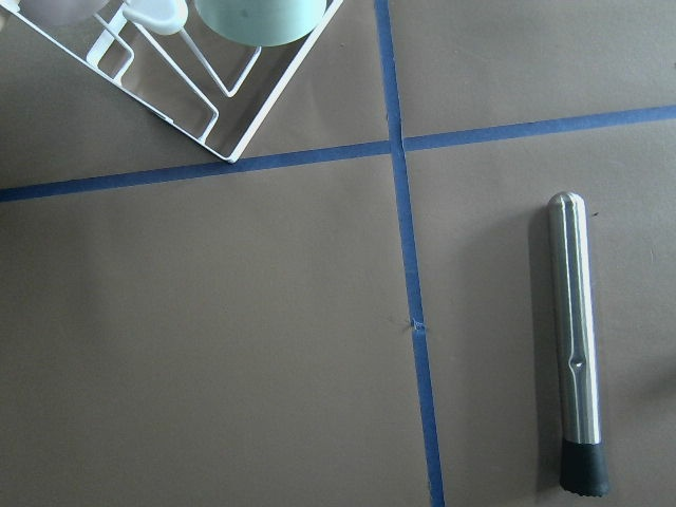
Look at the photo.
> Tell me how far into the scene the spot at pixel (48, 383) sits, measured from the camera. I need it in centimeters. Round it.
37 centimeters
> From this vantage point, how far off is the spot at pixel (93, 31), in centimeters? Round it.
37 centimeters
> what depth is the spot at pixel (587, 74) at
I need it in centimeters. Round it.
35 centimeters
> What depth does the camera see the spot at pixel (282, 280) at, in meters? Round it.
0.36 meters
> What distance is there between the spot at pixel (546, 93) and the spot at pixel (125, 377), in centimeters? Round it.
37 centimeters
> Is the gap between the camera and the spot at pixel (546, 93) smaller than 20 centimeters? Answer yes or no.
no
